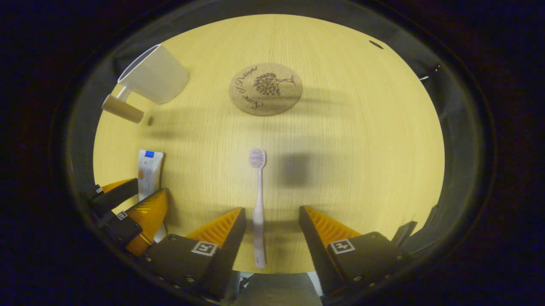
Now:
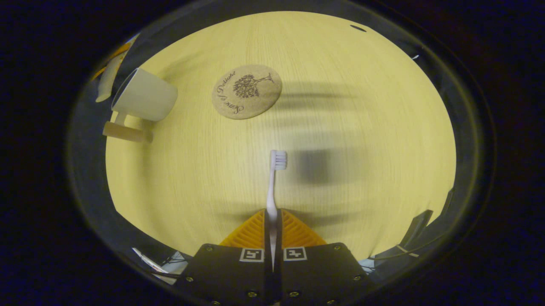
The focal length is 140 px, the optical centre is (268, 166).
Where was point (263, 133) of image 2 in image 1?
[279, 133]
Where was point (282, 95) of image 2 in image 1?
[302, 99]
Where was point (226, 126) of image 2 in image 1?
[240, 120]
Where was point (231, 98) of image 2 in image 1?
[251, 92]
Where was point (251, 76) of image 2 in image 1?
[273, 75]
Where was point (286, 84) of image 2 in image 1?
[306, 89]
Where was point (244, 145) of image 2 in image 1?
[258, 142]
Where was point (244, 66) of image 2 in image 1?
[267, 63]
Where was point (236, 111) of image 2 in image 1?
[255, 106]
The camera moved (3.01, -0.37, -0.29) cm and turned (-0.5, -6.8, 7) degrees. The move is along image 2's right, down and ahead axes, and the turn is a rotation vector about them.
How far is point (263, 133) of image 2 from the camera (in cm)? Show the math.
Same point in image 1: (279, 133)
Lens distortion: too large to triangulate
Estimated depth: about 15.2 cm
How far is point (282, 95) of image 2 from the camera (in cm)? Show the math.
Same point in image 1: (302, 99)
Lens distortion: too large to triangulate
Estimated depth: about 14.8 cm
